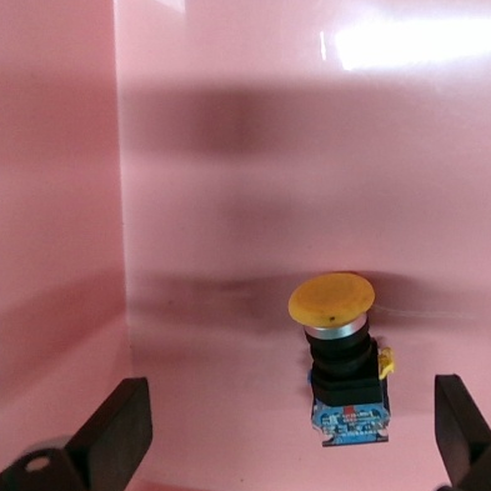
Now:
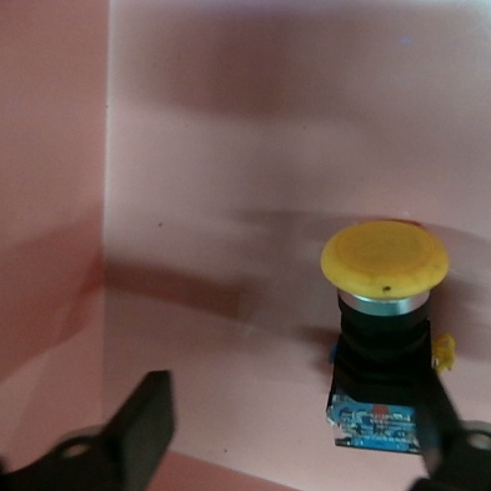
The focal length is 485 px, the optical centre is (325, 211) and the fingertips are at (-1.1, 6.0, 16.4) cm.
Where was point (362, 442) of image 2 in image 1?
[341, 440]
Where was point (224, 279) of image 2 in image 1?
[222, 337]
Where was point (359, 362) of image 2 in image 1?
[327, 377]
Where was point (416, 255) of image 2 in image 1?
[350, 293]
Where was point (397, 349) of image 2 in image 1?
[352, 361]
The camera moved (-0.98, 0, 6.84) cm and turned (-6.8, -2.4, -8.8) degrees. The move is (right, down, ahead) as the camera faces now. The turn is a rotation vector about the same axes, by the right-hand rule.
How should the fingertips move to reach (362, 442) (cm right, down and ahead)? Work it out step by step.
In image 1: (341, 440)
Lens distortion: small
Corrected for the turn = (341, 440) rotated by (6.8, 2.4, 8.8) degrees = (331, 375)
Shift in y = 375 - 442 = -67 px
Pixels from centre = 375 - 211 = 164 px
Depth = (focal length · move down - pixels from centre · move ahead) / shift = (485 · 0 - 164 · 6.84) / (-67) = (0 - 1121.76) / (-67) = -1121.76 / (-67) = 16.7 cm
Right of the camera = (x - centre x) · depth / focal length = (362 - 325) · 16.7 / 485 = 1.3 cm
Down from the camera = (y - centre y) · depth / focal length = (442 - 211) · 16.7 / 485 = 8.0 cm
From the fingertips = (right, down, depth) - fingertips = (1.3, 8.0, 16.7) - (-1.1, 6.0, 16.4) = (2.4, 2.0, 0.3) cm
Between the fingers? no
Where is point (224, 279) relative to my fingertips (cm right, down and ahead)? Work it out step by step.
In image 1: (222, 337)
Lens distortion: small
Corrected for the turn = (222, 337) rotated by (6.8, 2.4, 8.8) degrees = (232, 261)
Shift in y = 261 - 279 = -18 px
Pixels from centre = 261 - 211 = 50 px
Depth = (focal length · move down - pixels from centre · move ahead) / shift = (485 · 0 - 50 · 6.84) / (-18) = (0 - 342) / (-18) = -342 / (-18) = 19.0 cm
Right of the camera = (x - centre x) · depth / focal length = (224 - 325) · 19.0 / 485 = -4.0 cm
Down from the camera = (y - centre y) · depth / focal length = (279 - 211) · 19.0 / 485 = 2.7 cm
From the fingertips = (right, down, depth) - fingertips = (-4.0, 2.7, 19.0) - (-1.1, 6.0, 16.4) = (-2.9, -3.3, 2.6) cm
Between the fingers? no
